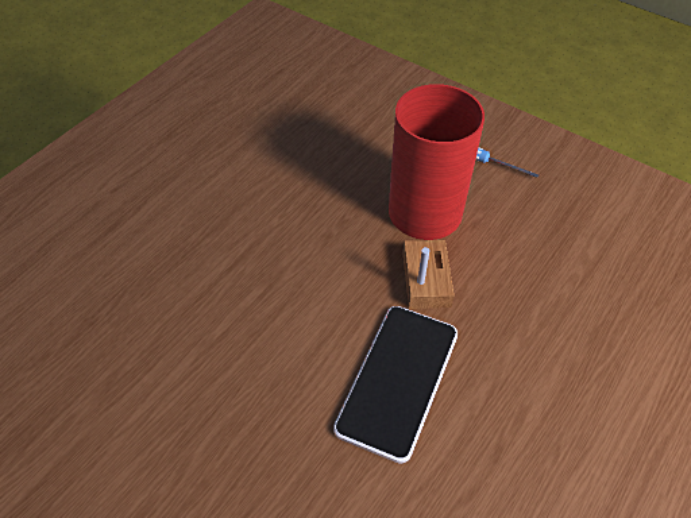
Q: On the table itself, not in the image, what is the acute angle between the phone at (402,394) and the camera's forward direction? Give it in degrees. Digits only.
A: 23
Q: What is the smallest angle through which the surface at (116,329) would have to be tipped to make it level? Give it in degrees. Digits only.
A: 0
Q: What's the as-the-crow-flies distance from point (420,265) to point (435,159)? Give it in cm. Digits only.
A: 10.3
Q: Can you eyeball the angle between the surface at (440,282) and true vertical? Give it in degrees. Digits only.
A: 90
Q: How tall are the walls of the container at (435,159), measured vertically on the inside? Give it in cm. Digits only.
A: 13.7
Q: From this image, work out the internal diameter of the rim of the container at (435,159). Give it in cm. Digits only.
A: 8.2
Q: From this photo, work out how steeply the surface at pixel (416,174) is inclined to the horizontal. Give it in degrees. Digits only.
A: 89
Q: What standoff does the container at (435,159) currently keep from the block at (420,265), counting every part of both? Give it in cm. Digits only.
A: 1.7
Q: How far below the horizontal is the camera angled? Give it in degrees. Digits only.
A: 52
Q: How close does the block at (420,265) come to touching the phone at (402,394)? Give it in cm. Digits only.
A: 0.5
